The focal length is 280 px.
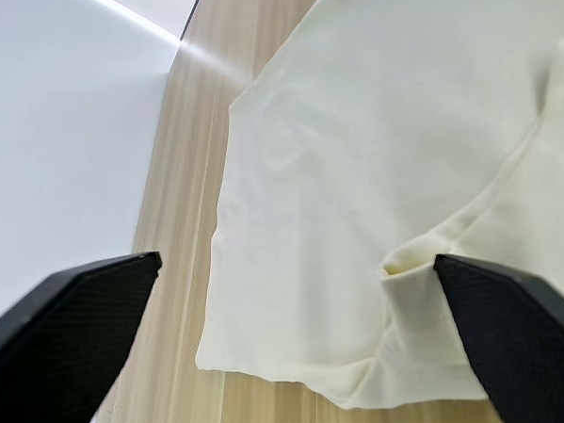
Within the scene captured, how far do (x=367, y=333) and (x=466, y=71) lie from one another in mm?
131

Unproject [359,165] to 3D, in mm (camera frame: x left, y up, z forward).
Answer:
(-46, 27, 170)

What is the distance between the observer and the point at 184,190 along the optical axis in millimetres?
468

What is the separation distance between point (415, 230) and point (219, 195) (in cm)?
25.2

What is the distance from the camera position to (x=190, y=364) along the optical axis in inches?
11.55

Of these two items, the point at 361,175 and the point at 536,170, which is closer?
the point at 536,170

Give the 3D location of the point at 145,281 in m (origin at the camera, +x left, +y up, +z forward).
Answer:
(0.042, -0.021, 0.088)

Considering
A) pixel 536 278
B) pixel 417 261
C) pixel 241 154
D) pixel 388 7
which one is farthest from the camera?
pixel 241 154

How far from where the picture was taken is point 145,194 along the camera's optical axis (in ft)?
2.40

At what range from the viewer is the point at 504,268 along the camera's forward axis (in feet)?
0.22

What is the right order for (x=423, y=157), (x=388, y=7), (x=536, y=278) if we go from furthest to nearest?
1. (x=388, y=7)
2. (x=423, y=157)
3. (x=536, y=278)

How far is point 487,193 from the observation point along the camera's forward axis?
0.11m

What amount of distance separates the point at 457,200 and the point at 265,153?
0.18 m

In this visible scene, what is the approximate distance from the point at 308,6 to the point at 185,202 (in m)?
0.30

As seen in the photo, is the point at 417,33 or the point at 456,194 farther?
the point at 417,33

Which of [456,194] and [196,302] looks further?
[196,302]

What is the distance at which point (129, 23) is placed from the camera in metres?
0.81

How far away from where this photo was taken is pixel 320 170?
0.20 m

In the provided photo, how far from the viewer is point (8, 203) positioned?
1.880 ft

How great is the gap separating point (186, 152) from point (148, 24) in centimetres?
56.4

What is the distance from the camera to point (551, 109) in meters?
0.10

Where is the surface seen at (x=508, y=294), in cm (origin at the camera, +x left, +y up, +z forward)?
(-4.9, -1.8, 5.9)

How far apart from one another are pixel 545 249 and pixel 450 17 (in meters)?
0.12
